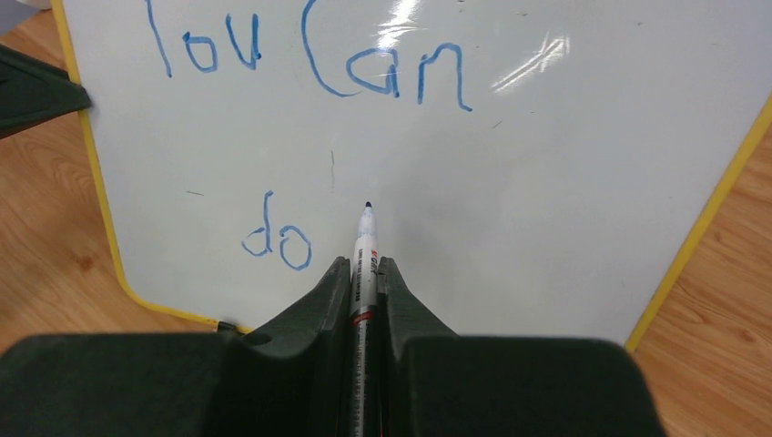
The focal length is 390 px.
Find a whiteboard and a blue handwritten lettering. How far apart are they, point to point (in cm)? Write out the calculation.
Whiteboard: pixel (532, 125), depth: about 18.4 cm
Blue handwritten lettering: pixel (449, 45), depth: about 17.6 cm
Offset across the image: about 5.3 cm
Depth offset = 18.4 - 17.6 = 0.8 cm
Distance = sqrt(offset across the image^2 + depth offset^2) = sqrt(5.3^2 + 0.8^2) = 5.4 cm
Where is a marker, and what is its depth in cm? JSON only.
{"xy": [362, 411], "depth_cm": 8.5}
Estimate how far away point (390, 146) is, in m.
0.202
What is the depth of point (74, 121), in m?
0.423
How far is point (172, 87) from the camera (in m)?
0.211
